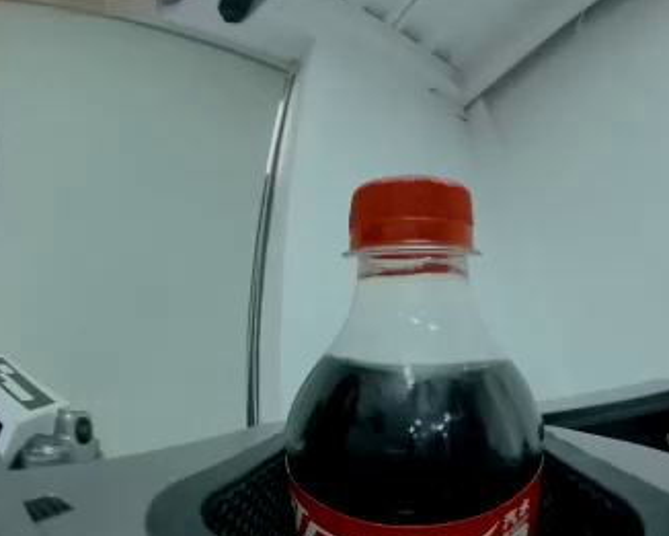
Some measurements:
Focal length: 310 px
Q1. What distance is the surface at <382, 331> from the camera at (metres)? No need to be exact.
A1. The camera is 0.08 metres from the surface at <382, 331>.

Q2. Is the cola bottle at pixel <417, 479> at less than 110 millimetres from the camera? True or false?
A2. True.

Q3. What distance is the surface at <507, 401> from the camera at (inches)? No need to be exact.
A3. Its depth is about 3 inches.

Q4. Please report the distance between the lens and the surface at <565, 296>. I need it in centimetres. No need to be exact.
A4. 104 centimetres from the camera.

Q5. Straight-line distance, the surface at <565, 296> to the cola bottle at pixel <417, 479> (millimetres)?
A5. Looks like 1344 millimetres.

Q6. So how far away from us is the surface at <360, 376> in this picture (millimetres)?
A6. Looks like 78 millimetres.

